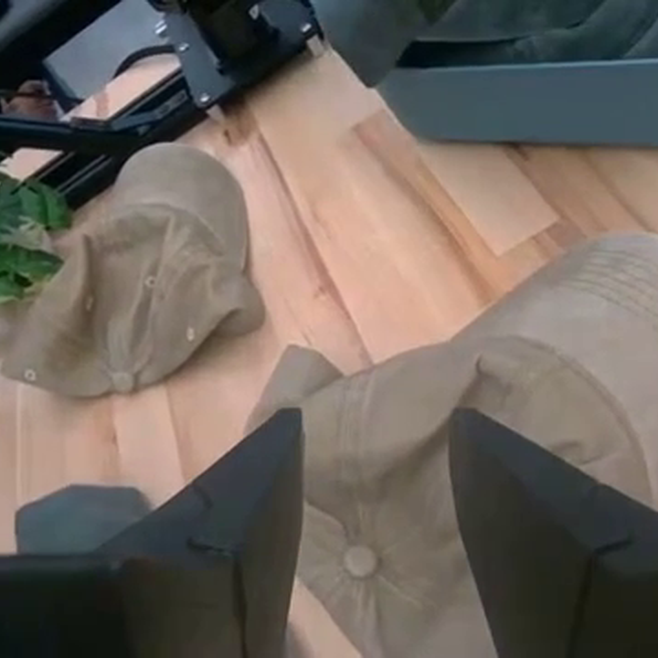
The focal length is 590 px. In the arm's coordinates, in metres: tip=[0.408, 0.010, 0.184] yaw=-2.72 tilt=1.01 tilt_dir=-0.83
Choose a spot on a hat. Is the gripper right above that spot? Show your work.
Hat: pixel (150, 289)
Spot straight below the gripper: (550, 594)
Error right in the picture ≈ -0.217 m
Error up in the picture ≈ 0.200 m
Picture right, in the arm's axes = (cos(yaw), sin(yaw)) = (cos(-2.72), sin(-2.72)) = (-0.912, -0.409)
Picture up, in the arm's axes = (-sin(yaw), cos(yaw)) = (0.409, -0.912)
Move = error right × picture right + error up × picture up = -0.217 × (-0.912, -0.409) + 0.200 × (0.409, -0.912) = (0.280, -0.094) m
Target = tip + move = (0.408, 0.010) + (0.280, -0.094) = (0.688, -0.084) m
Distance to move = √(0.280² + (-0.094)²) = 0.295 m
Lined up (within 0.02 m)? 0.295 ≥ 0.02, so no
